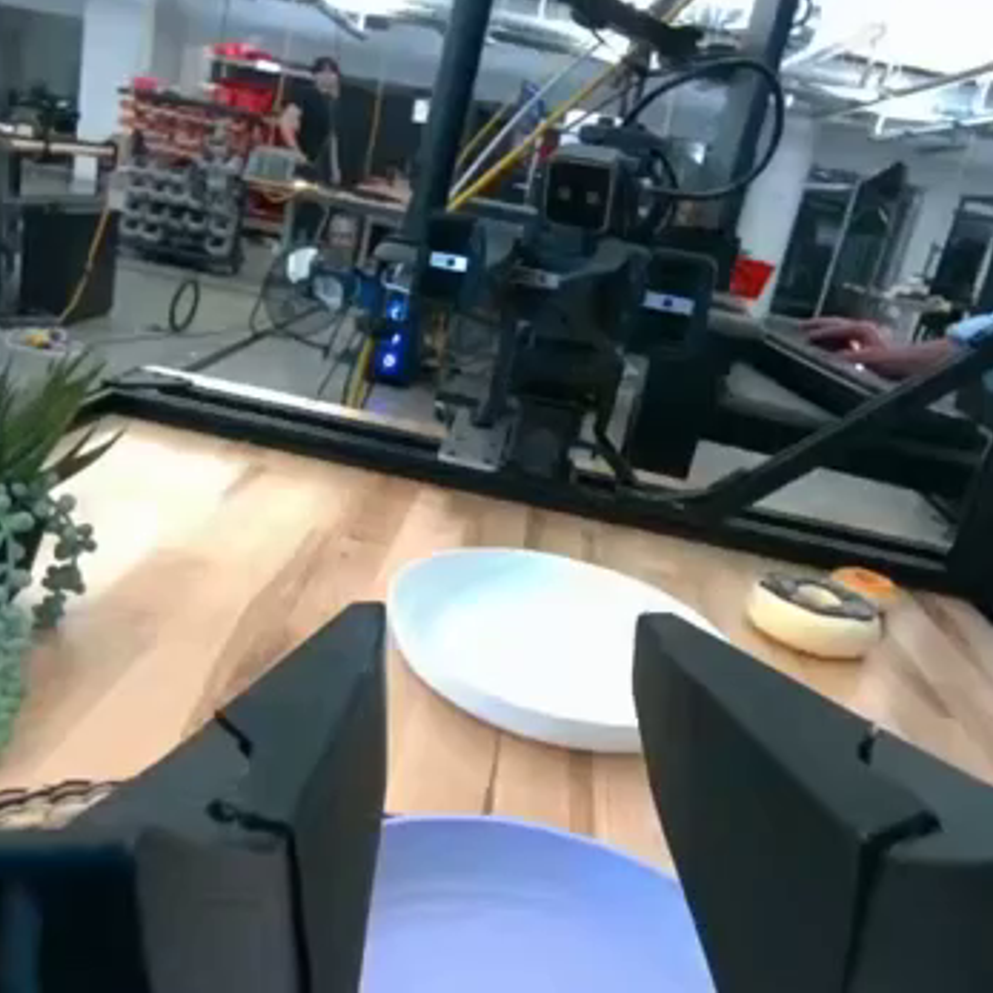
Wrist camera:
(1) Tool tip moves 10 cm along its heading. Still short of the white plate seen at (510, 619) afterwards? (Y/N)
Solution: Y
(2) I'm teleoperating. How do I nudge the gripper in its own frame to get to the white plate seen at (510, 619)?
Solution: right 2.4 cm; down 16.5 cm; forward 31.6 cm
